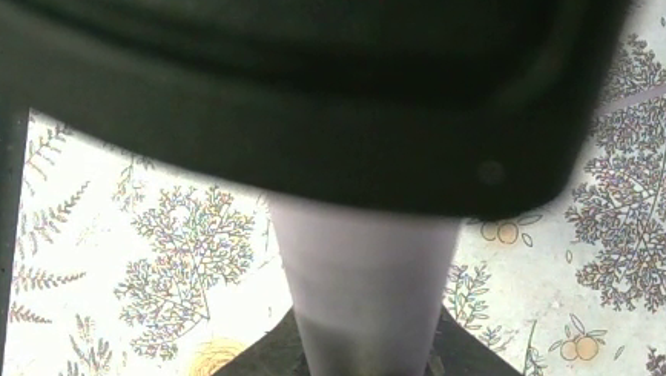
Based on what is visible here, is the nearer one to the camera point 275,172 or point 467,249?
point 275,172

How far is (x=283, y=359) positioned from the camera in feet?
0.303

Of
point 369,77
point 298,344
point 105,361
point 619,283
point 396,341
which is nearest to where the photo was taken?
point 369,77

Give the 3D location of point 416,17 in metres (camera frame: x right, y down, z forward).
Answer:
(0.004, -0.009, 0.035)

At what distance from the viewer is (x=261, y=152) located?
0.039 metres

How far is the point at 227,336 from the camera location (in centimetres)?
30.8

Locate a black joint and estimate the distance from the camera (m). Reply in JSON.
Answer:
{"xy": [284, 11], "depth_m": 0.035}

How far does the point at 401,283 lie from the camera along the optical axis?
0.196 feet

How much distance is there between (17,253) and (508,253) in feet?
0.760

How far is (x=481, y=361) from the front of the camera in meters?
0.090

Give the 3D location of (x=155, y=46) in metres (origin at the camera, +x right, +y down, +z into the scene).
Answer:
(-0.010, -0.008, 0.038)

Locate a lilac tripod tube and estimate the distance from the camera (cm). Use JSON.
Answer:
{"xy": [359, 272], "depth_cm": 5.8}

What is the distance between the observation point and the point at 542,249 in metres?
0.290

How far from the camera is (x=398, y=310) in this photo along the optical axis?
0.211ft

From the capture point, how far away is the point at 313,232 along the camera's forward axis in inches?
2.15

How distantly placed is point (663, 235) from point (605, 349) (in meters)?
0.056
